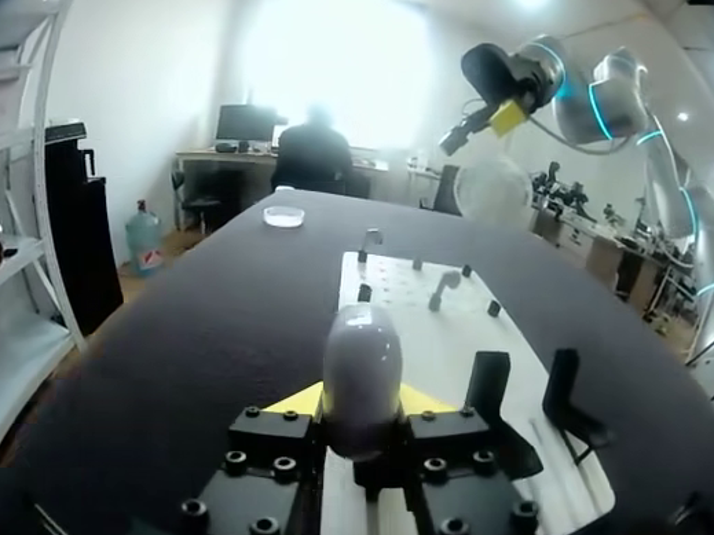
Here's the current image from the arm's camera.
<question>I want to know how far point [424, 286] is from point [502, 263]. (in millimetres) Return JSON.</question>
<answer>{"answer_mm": 202}</answer>
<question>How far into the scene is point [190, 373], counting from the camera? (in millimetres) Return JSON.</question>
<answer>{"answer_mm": 140}</answer>
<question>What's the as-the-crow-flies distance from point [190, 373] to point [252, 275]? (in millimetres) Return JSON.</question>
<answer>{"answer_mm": 130}</answer>
